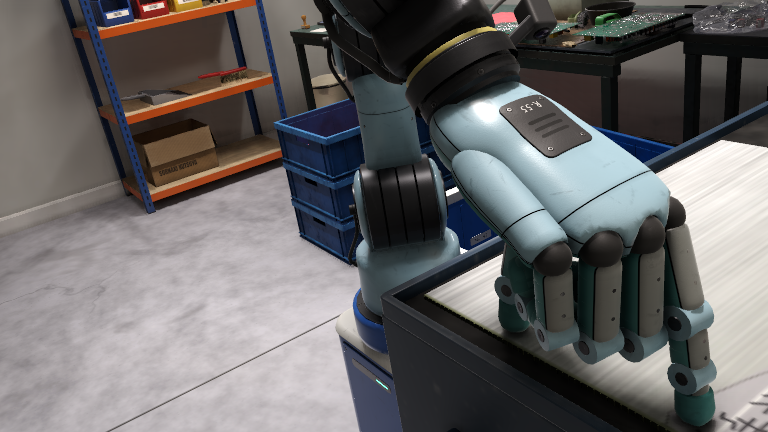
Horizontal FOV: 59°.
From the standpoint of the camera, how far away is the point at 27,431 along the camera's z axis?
2.010 m

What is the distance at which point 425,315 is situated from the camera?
0.490m

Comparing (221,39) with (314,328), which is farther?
(221,39)

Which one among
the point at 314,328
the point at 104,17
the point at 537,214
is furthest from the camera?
the point at 104,17

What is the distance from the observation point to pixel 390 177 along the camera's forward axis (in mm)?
948

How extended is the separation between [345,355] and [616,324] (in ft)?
2.719

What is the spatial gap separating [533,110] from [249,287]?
238.3 centimetres

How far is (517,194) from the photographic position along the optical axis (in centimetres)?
31.9

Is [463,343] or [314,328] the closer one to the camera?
[463,343]

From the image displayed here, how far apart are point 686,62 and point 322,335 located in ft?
4.941

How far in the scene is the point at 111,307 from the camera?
265.1 centimetres

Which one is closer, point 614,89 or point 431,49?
point 431,49

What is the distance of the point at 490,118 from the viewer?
0.340 meters

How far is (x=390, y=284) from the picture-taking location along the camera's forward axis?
38.58 inches

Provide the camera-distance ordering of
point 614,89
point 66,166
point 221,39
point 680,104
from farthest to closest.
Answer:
1. point 221,39
2. point 66,166
3. point 680,104
4. point 614,89

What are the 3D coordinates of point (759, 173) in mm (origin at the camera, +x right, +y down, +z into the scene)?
(342, -39, 613)

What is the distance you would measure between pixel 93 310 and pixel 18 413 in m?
0.603

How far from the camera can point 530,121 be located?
340 mm

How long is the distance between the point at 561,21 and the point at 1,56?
8.896ft

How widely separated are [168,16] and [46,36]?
2.214 ft

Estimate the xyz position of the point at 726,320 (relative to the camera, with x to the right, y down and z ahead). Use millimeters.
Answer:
(216, 66, 425)

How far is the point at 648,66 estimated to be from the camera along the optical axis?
9.974ft

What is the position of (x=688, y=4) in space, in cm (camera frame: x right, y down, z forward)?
(126.1, -87.6, 278.5)
